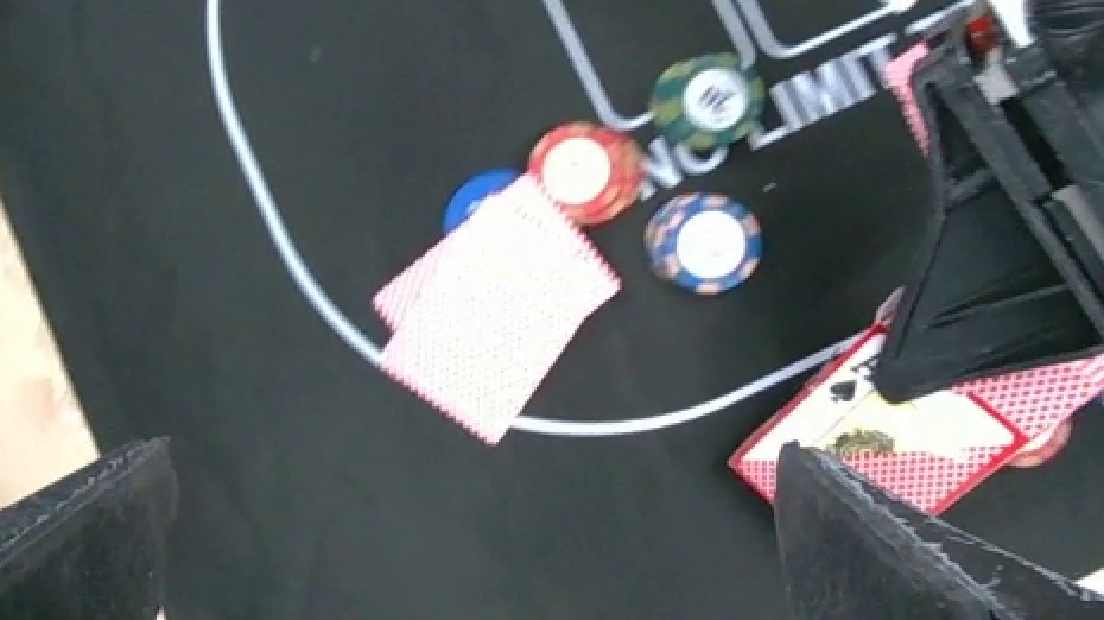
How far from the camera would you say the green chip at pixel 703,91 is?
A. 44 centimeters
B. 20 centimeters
A

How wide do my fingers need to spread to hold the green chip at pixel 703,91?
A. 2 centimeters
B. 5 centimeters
B

